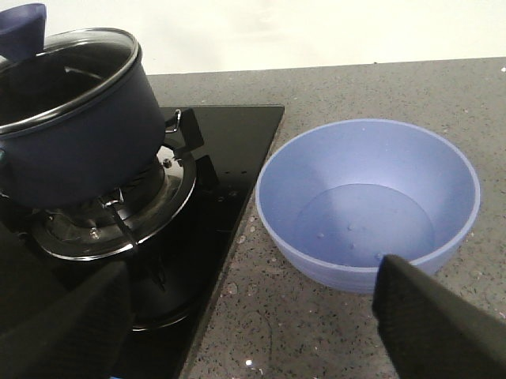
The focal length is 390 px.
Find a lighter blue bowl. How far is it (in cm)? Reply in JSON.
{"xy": [368, 202], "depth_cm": 33.2}
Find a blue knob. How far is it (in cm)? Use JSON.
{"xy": [21, 24], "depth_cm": 28.6}
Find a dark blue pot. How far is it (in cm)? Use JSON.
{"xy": [75, 150], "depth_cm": 29.4}
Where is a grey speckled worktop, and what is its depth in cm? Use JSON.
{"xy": [379, 88], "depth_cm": 48.5}
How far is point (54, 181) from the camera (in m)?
0.30
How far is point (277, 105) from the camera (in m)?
0.50
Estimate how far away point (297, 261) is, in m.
0.25
